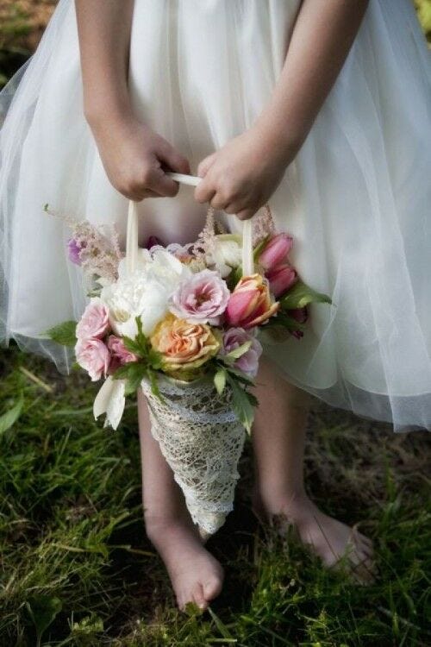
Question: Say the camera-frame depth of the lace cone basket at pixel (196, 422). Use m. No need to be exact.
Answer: 1.3 m

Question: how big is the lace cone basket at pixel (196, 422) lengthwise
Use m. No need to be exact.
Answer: 0.4 m

